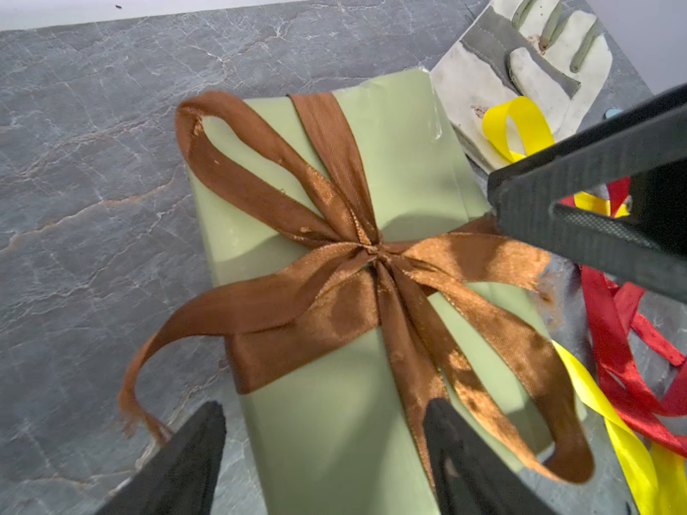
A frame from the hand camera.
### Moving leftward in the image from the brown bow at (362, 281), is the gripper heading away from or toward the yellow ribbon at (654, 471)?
away from

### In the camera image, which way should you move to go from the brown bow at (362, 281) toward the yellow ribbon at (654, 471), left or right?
right

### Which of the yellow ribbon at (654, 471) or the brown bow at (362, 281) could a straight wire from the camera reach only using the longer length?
the yellow ribbon

